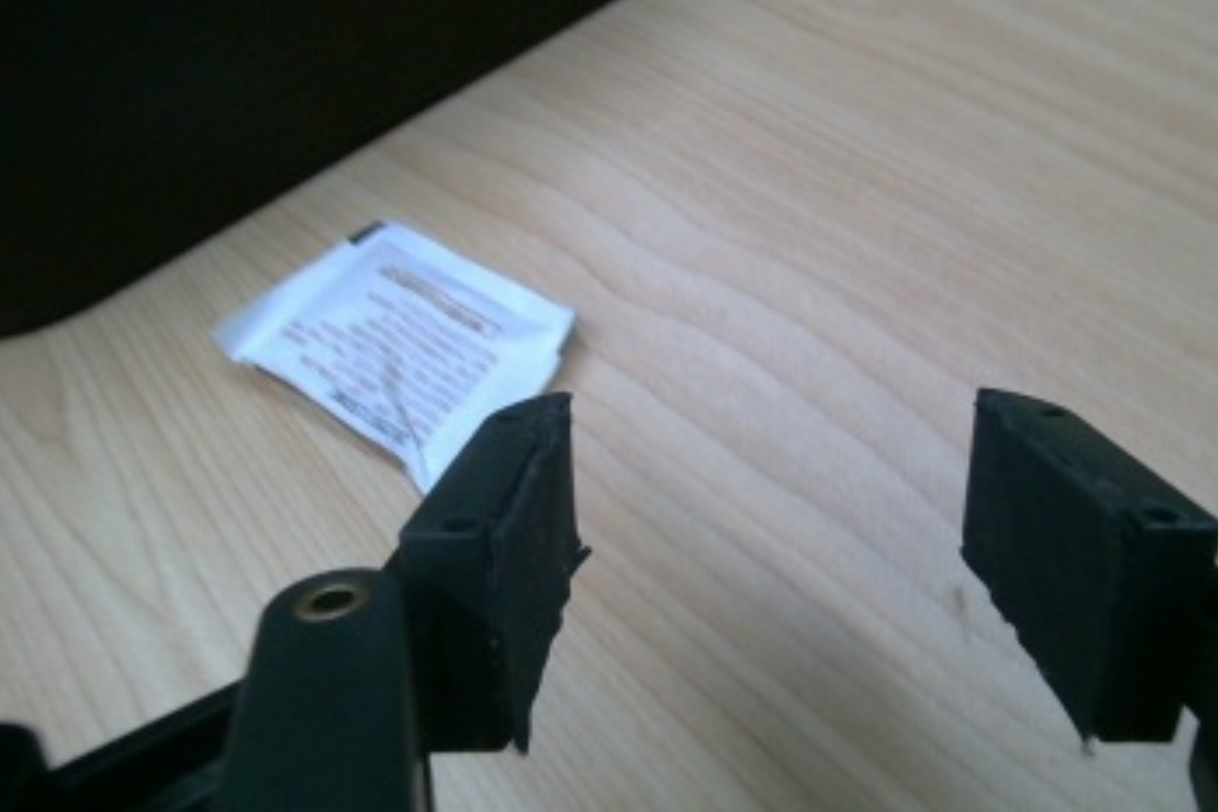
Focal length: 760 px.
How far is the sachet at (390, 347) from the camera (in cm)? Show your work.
Physical size ≈ 4.6 cm
Opposite edges: (341, 418), (455, 254)
Size in pixels = √((455 − 341)² + (418 − 254)²) = 200 px
Depth = focal length × physical size ÷ size in pixels = 760 × 4.6 ÷ 200 = 17.5 cm
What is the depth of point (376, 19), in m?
0.18
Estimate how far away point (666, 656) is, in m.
0.13
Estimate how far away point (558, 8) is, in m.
0.22
